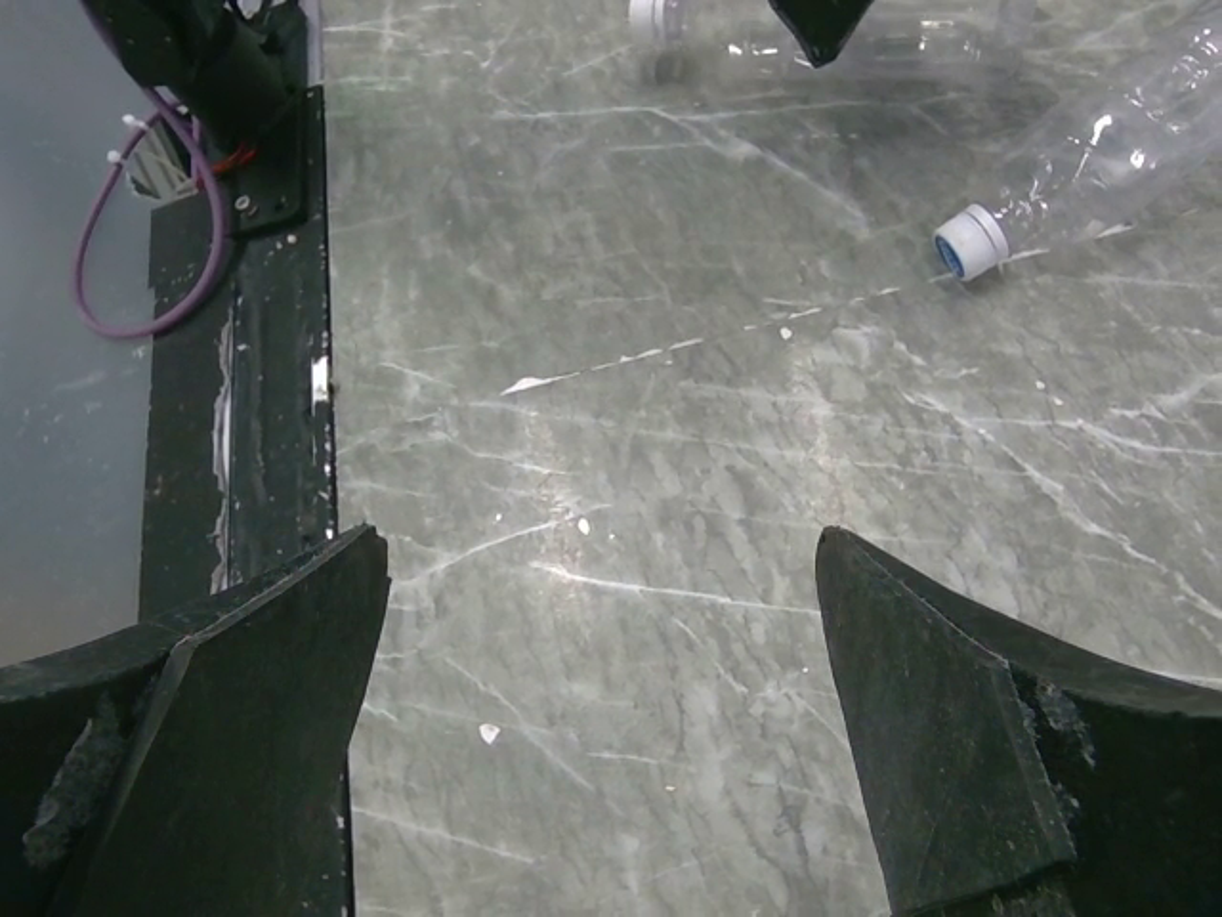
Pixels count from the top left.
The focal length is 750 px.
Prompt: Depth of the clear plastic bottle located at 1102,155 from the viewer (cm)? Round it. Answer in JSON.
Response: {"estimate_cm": 35}

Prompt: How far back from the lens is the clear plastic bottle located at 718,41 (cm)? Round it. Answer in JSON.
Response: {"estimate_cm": 46}

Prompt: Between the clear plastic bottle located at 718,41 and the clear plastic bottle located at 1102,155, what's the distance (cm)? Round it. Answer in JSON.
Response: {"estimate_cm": 23}

